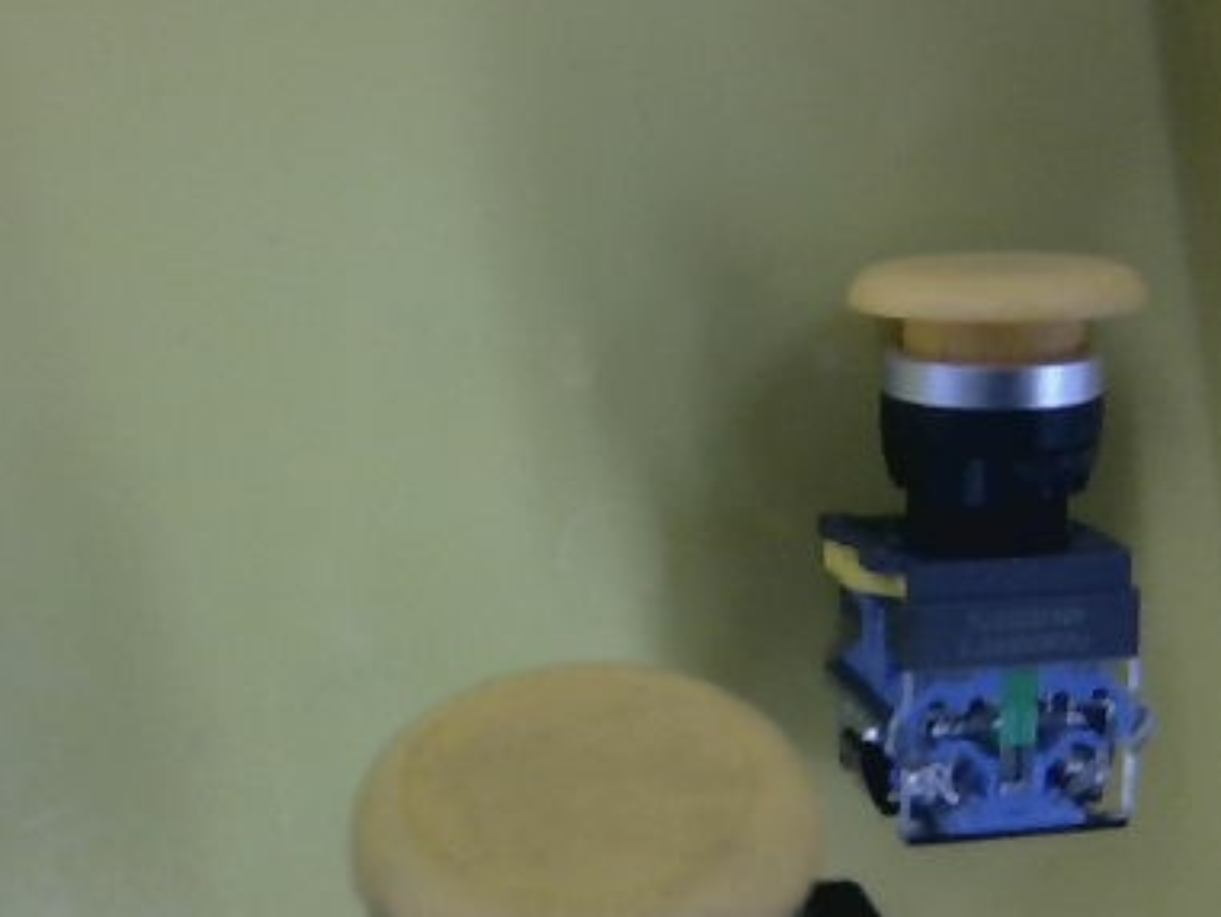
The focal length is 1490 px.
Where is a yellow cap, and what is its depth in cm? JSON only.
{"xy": [588, 832], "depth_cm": 12.5}
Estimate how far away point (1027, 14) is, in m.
0.22
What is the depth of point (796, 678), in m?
0.23
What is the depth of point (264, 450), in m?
0.22
